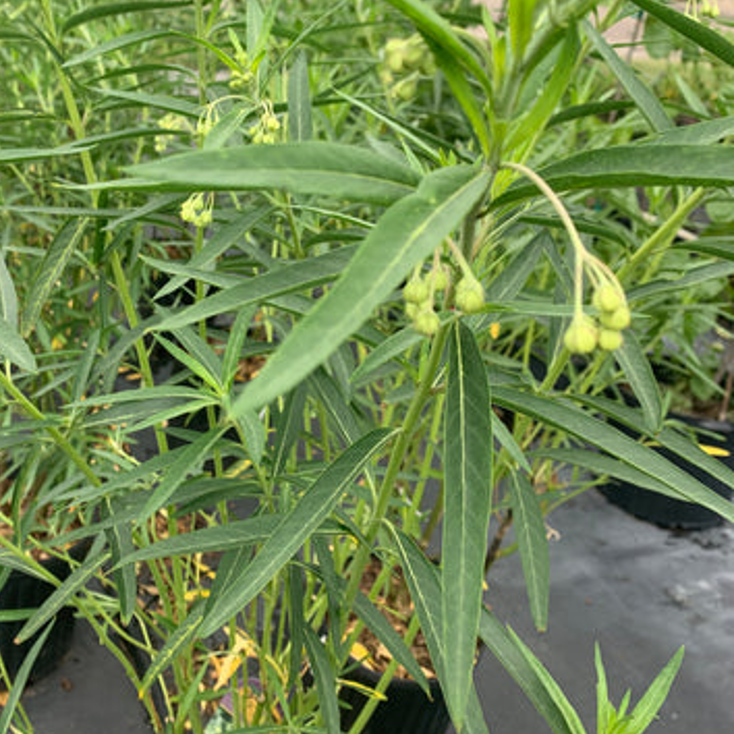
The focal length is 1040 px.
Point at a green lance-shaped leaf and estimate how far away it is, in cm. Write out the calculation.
Location: (463, 509)
Endpoints: (459, 724), (467, 330)
Span in the image = √((467 - 459)² + (724 - 330)²) = 394 px
Actual span ≈ 13.7 cm
Depth = focal length × actual span / span in the image = 1040 × 13.7 / 394 = 36.2 cm
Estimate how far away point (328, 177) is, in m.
0.326
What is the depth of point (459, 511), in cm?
36.1
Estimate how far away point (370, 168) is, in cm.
33.7
